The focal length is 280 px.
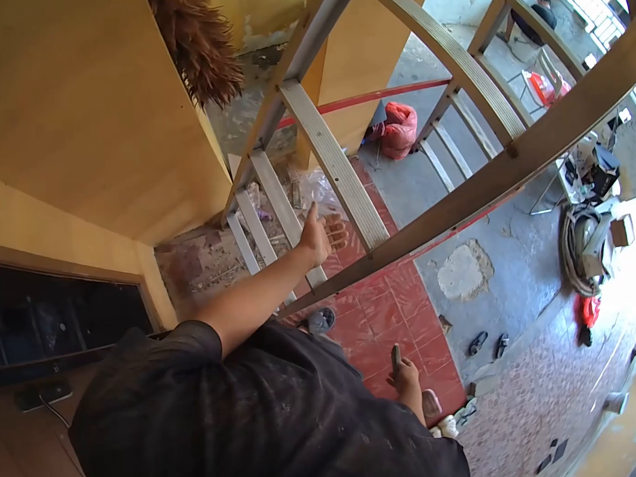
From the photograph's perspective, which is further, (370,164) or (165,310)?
(370,164)

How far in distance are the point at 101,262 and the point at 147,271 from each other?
0.459 meters

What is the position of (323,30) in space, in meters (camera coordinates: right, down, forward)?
(0.015, -0.368, 0.395)

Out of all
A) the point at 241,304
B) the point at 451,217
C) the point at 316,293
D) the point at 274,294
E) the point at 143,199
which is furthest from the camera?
the point at 143,199

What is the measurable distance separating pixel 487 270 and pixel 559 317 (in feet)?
3.605

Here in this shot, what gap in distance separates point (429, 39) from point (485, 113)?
0.098m

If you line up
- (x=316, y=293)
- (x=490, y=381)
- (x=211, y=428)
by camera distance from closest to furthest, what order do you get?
(x=211, y=428) < (x=316, y=293) < (x=490, y=381)

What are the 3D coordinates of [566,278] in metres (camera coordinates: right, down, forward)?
(2.180, 0.372, 1.694)

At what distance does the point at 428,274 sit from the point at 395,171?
0.690 m

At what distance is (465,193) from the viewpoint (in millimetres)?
272

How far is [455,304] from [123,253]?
1.869 m

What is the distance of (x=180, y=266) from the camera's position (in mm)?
1452

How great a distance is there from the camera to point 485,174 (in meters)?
0.242

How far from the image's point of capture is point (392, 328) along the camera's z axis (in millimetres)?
1489

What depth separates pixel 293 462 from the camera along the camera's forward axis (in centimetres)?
13.8

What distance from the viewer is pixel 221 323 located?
389mm

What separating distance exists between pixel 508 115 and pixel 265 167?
0.655 m

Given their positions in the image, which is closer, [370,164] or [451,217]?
[451,217]

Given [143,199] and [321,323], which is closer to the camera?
[143,199]

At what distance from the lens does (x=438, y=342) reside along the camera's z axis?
1.508 metres

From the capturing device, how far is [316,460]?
0.147 meters

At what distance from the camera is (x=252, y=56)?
66.94 inches

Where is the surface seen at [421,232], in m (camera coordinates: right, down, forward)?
(0.136, -0.007, 0.350)
